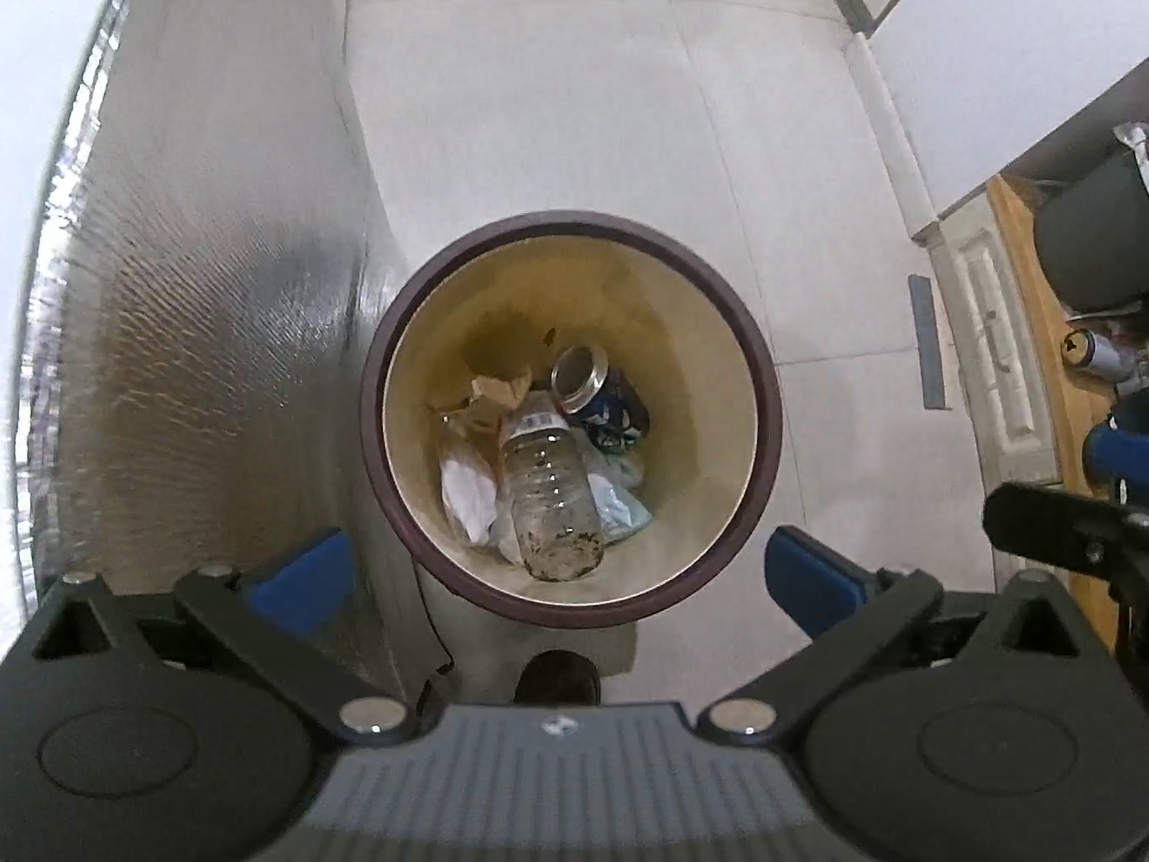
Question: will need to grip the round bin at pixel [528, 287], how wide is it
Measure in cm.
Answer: 24.2 centimeters

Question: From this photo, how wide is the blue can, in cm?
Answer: 5.8 centimeters

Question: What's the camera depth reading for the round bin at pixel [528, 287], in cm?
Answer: 43.6 centimeters

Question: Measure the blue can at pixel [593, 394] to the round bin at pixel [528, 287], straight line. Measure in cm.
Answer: 10.7 centimeters

